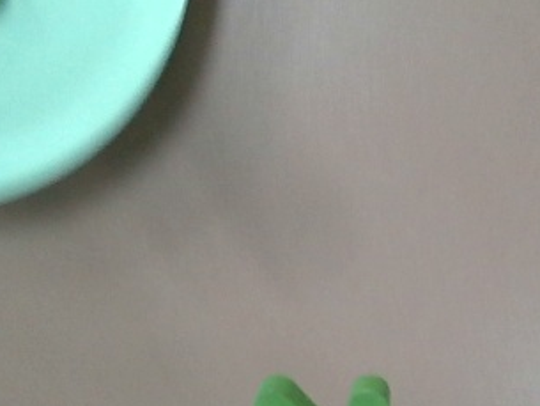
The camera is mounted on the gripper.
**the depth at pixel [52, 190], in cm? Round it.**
30 cm.

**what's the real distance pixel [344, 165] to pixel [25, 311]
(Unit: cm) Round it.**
15 cm.

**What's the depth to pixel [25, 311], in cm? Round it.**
30 cm.

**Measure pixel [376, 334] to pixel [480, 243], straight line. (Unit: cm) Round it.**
6 cm.

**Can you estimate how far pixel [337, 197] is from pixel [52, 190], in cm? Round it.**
12 cm.

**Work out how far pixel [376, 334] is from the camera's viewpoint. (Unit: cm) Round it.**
28 cm.

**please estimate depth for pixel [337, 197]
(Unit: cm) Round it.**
28 cm.

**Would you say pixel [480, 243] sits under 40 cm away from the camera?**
Yes.

